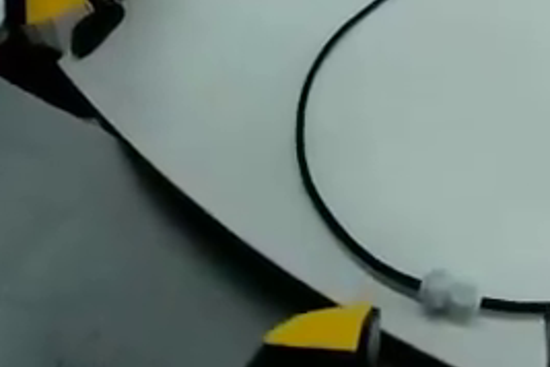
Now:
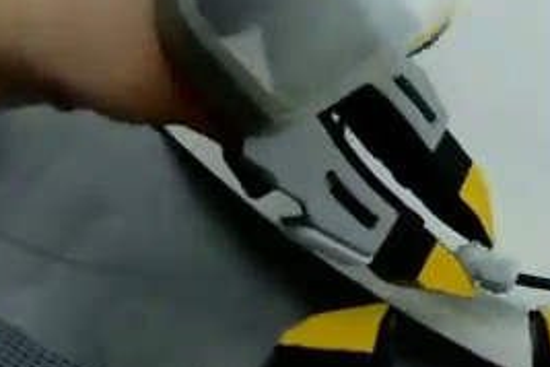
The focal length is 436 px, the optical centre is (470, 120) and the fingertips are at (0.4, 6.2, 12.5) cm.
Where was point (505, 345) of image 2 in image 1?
[472, 352]
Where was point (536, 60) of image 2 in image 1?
[489, 64]
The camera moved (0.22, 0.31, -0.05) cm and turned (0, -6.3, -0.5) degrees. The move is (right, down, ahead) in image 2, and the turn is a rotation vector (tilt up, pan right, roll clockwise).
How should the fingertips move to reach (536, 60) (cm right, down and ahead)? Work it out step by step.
In image 1: (489, 64)
Lens distortion: small
Corrected for the turn = (489, 64) rotated by (0, 6.3, 0.5) degrees = (538, 64)
Parallax in y = 64 - 60 = 4 px, too small to triangulate
Depth by eye ~ 33.4 cm
Right of the camera = (x - centre x) * depth / focal length = (536 - 470) * 33.4 / 436 = 5.1 cm
Down from the camera = (y - centre y) * depth / focal length = (60 - 120) * 33.4 / 436 = -4.6 cm
Offset = (right, down, depth) - fingertips = (5.1, -4.6, 33.4) - (0.4, 6.2, 12.5) = (4.7, -10.8, 20.9) cm
Would the fingertips close on that exact spot? no
